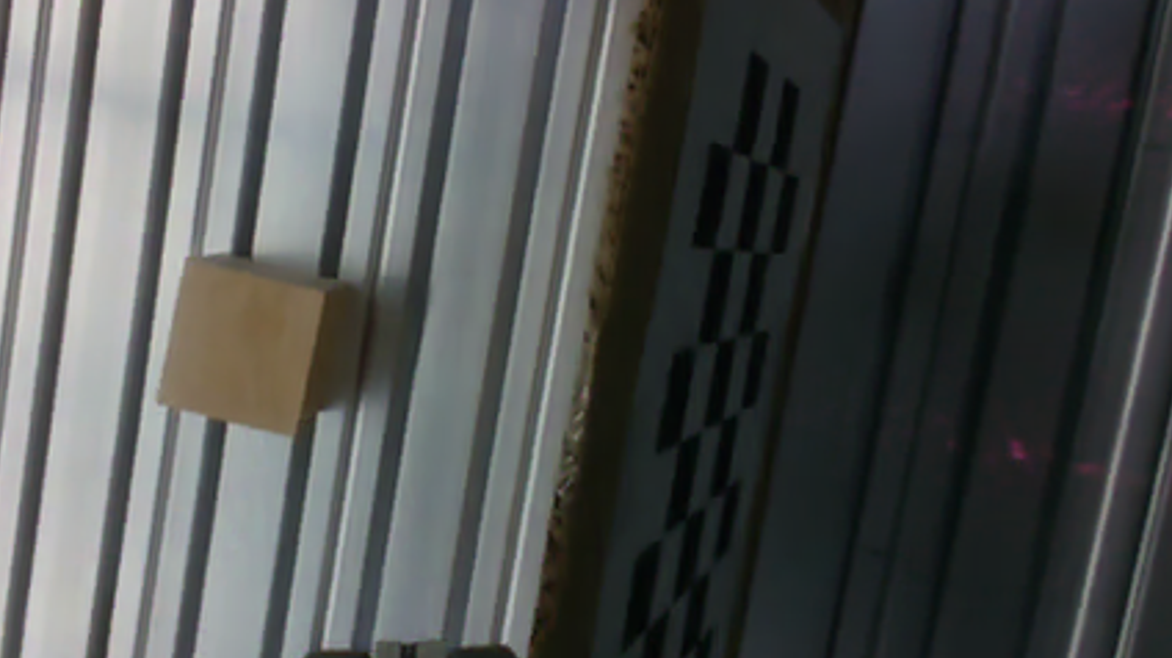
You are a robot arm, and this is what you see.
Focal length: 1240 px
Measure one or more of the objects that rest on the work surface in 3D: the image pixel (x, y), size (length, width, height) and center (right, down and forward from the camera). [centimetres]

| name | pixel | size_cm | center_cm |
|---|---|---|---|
| cardboard box | [250, 344] | [6.7, 6.3, 6.0] | [-13.2, 0.4, 50.9] |

